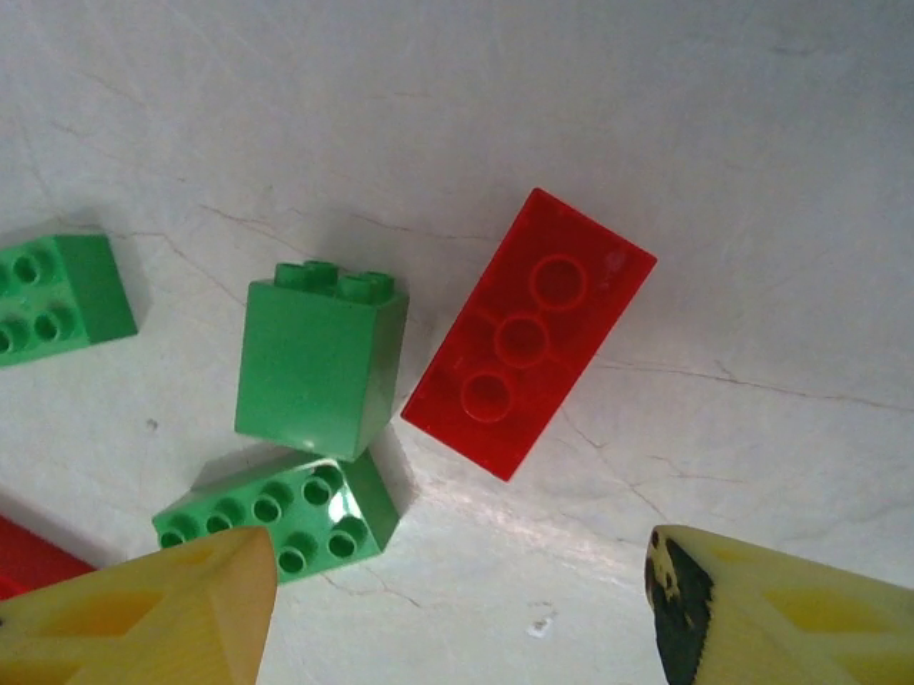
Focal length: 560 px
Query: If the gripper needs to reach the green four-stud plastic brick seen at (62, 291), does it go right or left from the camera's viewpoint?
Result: left
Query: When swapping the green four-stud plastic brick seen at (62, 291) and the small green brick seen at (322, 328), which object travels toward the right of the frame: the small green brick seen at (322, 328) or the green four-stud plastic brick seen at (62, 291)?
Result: the green four-stud plastic brick
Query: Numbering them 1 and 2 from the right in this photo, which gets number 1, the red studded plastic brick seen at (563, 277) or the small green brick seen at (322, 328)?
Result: the red studded plastic brick
